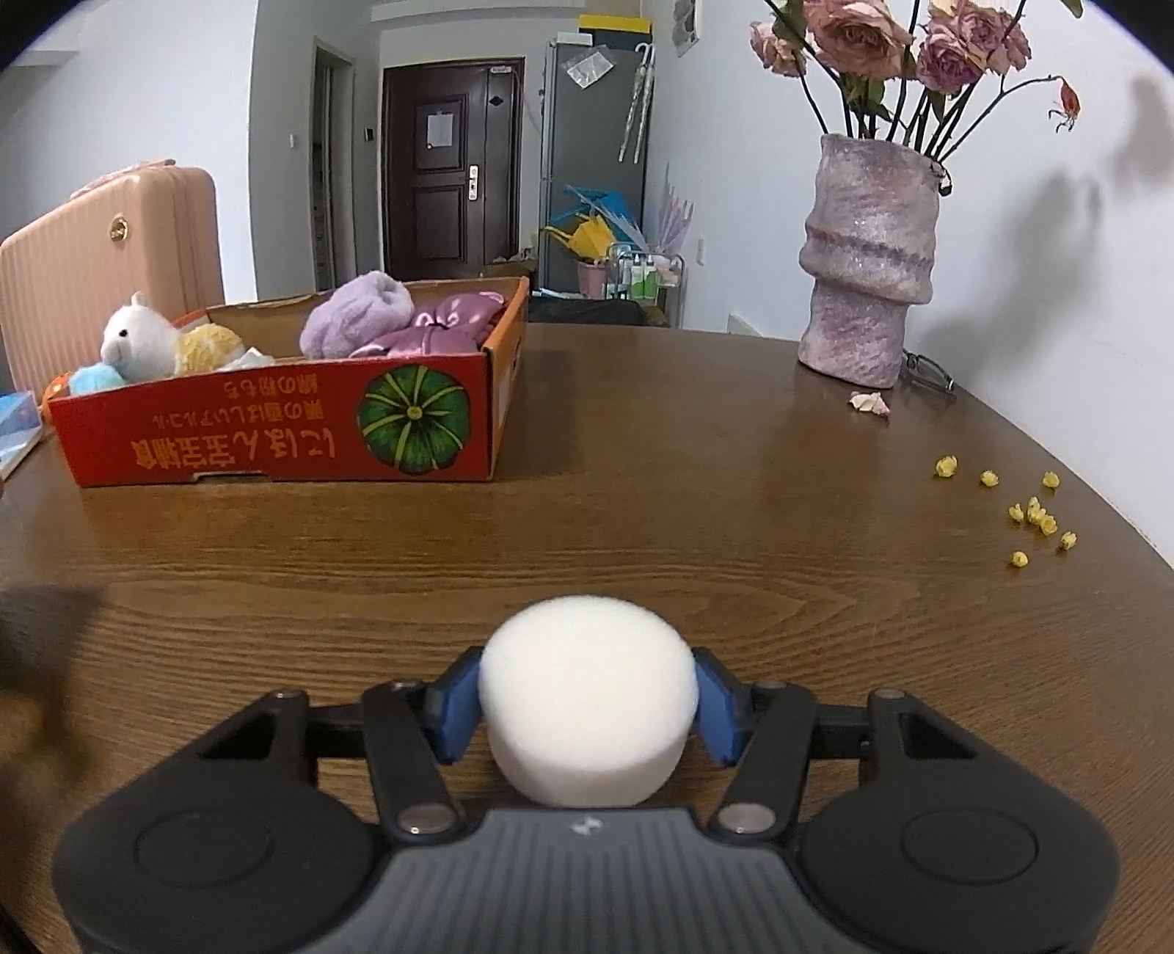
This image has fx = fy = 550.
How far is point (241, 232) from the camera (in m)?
2.002
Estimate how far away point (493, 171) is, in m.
3.784
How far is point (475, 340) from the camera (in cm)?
28.5
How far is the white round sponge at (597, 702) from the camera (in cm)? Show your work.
Real size ≈ 4.8 cm
Edges: (480, 702), (697, 702)
Size in pixels = 697 - 480 = 217 px
Distance = focal length · real size / size in pixels = 550 · 4.8 / 217 = 12.2 cm
